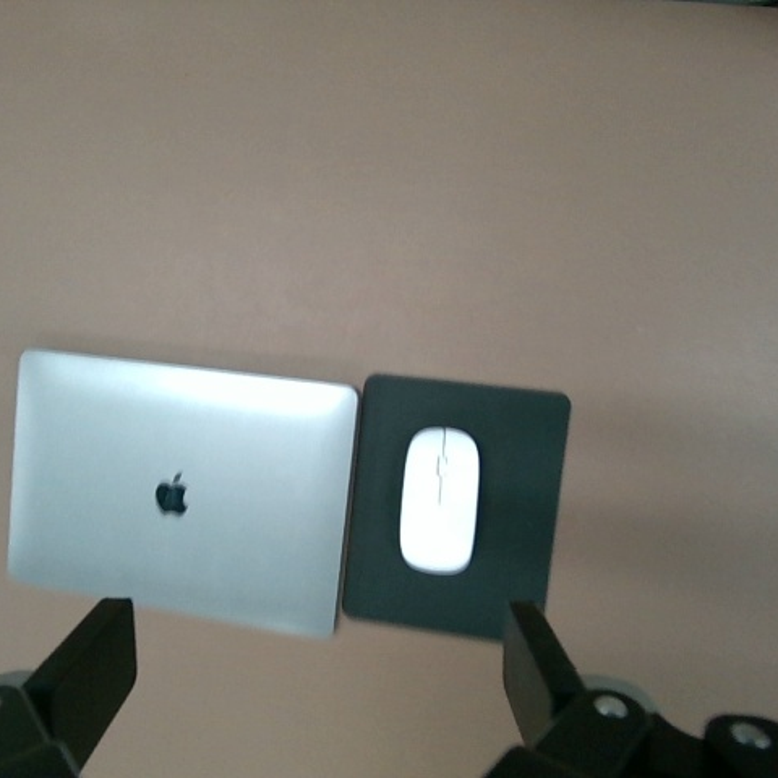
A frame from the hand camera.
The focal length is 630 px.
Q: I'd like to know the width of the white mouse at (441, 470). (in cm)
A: Maybe 5.8 cm.
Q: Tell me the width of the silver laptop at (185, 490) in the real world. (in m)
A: 0.211 m
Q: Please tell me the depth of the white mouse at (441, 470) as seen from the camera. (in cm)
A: It's 49.6 cm away.
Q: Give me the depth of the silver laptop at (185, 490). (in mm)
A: That's 530 mm.
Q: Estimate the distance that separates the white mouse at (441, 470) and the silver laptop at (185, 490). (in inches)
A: I'd say 8.5 in.
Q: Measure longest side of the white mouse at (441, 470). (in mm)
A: Looks like 117 mm.
